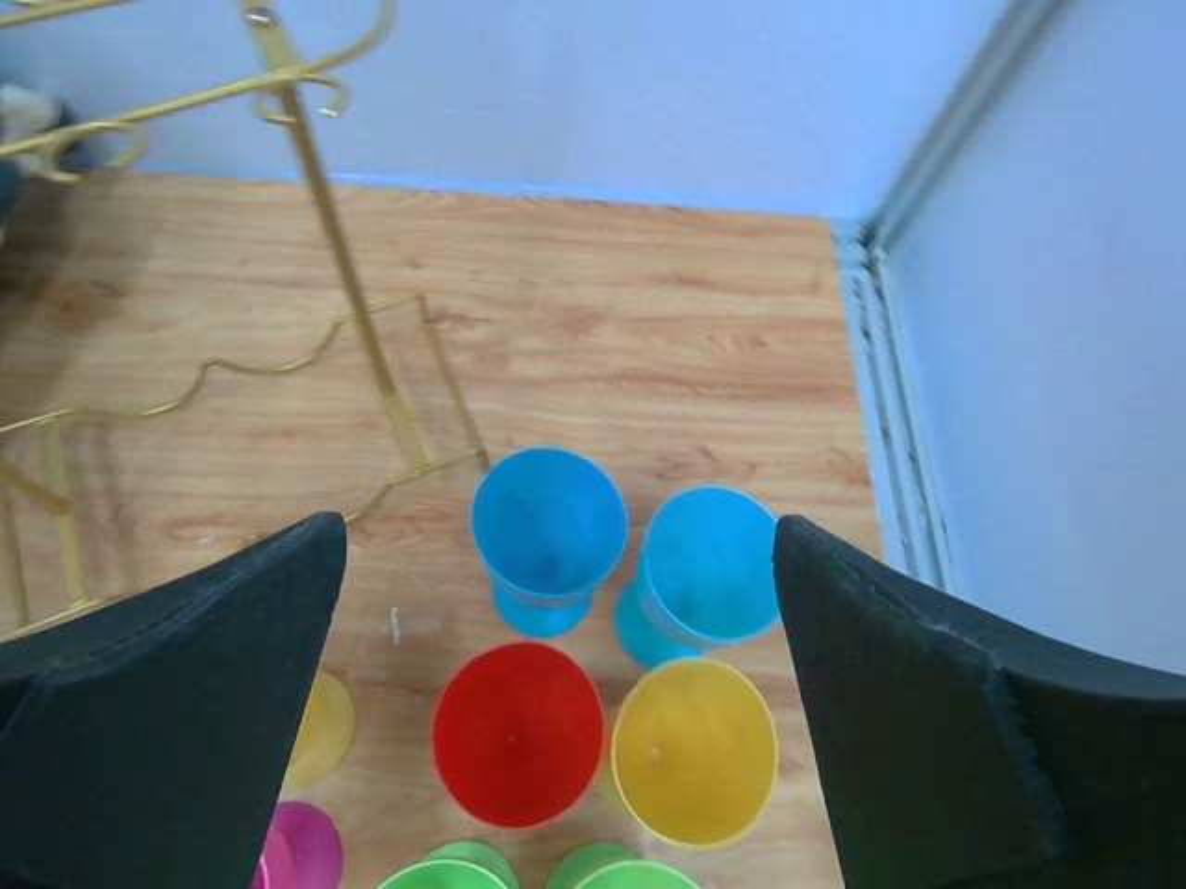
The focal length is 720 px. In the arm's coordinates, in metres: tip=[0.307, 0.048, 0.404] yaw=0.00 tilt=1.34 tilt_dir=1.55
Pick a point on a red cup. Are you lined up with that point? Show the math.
Red cup: pixel (521, 717)
Going straight down, the gripper lands at: (534, 695)
Gap right in the picture ≈ -0.007 m
Gap up in the picture ≈ -0.009 m
Picture right, in the arm's axes = (cos(yaw), sin(yaw)) = (cos(0.00), sin(0.00)) = (1.000, 0.000)
Picture up, in the arm's axes = (-sin(yaw), cos(yaw)) = (0.000, 1.000)
Move = gap right · picture right + gap up · picture up = -0.007 · (1.000, 0.000) + (-0.009) · (0.000, 1.000) = (-0.007, -0.009) m
Goal = tip + move = (0.307, 0.048) + (-0.007, -0.009) = (0.300, 0.039) m
Distance to move = √((-0.007)² + (-0.009)²) = 0.011 m
Lined up (within 0.02 m)? 0.011 < 0.02, so yes
